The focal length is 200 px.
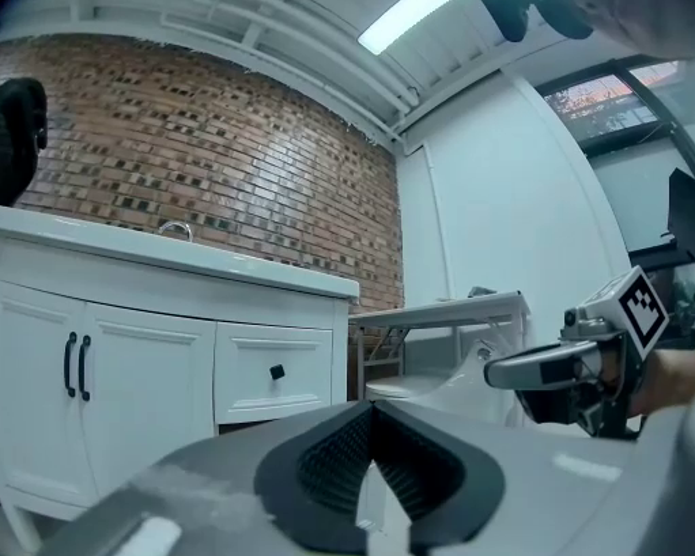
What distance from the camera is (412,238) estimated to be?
154.2cm

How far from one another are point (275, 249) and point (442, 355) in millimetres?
1126

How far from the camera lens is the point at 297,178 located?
1.158 metres

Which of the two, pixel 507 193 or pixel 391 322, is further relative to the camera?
pixel 507 193

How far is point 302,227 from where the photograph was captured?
1.116 meters

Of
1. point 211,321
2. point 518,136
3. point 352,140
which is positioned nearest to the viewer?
point 211,321

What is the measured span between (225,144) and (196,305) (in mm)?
1009

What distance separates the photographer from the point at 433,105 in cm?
151.4

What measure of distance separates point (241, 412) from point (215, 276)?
30.4 centimetres

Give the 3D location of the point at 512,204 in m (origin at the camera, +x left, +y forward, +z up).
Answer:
(-0.981, 0.998, 0.463)

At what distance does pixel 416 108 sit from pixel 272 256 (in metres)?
1.889

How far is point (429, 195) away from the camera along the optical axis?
1.495m

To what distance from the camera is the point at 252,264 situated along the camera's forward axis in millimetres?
439

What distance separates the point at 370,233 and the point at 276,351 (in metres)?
1.124

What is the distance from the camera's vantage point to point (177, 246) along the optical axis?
35.2cm

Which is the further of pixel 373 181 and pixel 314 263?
pixel 373 181

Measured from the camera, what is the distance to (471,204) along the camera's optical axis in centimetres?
120.9

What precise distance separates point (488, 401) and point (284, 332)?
69.3 cm

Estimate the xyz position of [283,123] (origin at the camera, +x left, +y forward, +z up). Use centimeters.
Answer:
(43.2, 117.8, 102.9)

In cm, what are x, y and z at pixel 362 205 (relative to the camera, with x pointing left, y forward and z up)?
(-10.3, 142.9, 51.6)

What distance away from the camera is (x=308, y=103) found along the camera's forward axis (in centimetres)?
134.0

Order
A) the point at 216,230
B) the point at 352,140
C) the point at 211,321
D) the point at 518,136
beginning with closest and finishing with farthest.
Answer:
the point at 211,321, the point at 216,230, the point at 518,136, the point at 352,140

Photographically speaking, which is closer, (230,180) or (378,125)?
(230,180)
